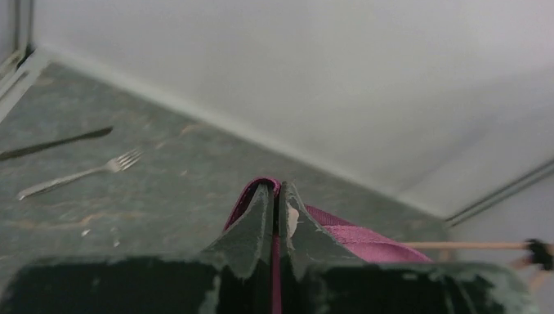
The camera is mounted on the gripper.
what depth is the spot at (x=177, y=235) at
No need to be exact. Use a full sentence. The image puts the spot at (x=177, y=235) at a depth of 0.61 metres.
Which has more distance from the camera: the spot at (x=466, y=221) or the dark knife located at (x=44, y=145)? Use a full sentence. Depth comparison of the dark knife located at (x=44, y=145) and the spot at (x=466, y=221): the farther is the spot at (x=466, y=221).
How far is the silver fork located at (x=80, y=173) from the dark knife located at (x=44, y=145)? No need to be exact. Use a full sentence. The real-world distance between the silver fork located at (x=80, y=173) and the dark knife located at (x=44, y=145) is approximately 0.07 metres.
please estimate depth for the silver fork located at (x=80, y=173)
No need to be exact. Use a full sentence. Seen from the camera, the silver fork located at (x=80, y=173) lies at a depth of 0.58 metres.
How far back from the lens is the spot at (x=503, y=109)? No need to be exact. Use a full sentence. Looking through the camera, the spot at (x=503, y=109) is about 0.78 metres away.
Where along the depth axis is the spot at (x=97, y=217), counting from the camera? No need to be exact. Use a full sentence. The depth of the spot at (x=97, y=217) is 0.56 metres.
